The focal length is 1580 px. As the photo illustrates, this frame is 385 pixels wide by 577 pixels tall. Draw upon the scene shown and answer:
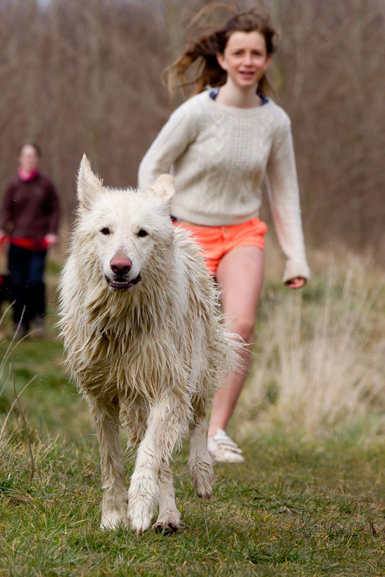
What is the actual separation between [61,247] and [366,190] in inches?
482

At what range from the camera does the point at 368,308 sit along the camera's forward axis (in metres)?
20.4

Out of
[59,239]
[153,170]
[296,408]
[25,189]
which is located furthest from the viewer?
[59,239]

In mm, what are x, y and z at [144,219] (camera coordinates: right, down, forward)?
(-191, -276, 6316)

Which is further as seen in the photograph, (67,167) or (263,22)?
(67,167)

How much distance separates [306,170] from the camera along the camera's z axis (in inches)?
1500

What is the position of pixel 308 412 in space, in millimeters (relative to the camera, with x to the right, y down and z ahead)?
(1186, 1272, 16172)

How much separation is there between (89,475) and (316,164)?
31.1 m

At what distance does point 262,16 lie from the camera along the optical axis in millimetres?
10539

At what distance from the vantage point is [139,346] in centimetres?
666

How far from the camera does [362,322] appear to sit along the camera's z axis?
1955cm

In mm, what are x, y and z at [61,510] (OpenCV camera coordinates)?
(-557, 942, 6707)

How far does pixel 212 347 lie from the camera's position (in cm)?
784

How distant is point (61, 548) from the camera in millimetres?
5715

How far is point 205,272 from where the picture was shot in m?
7.80

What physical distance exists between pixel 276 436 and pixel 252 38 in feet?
17.0

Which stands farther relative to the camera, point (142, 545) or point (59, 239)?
point (59, 239)

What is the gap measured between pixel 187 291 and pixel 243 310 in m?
2.84

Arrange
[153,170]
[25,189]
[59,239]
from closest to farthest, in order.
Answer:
[153,170]
[25,189]
[59,239]

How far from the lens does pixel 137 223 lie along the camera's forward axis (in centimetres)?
624

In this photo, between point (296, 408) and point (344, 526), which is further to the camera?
point (296, 408)

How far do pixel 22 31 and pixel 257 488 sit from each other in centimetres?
4220

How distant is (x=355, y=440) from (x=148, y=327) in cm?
813
